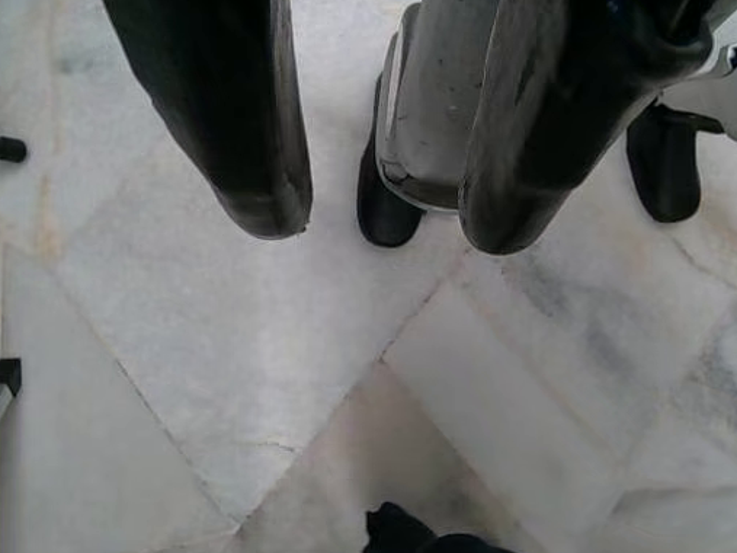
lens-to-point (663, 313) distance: 24.4 in.
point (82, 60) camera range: 23.3 in.
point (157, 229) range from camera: 23.2 in.
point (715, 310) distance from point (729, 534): 9.5 in.
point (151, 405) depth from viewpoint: 22.9 in.
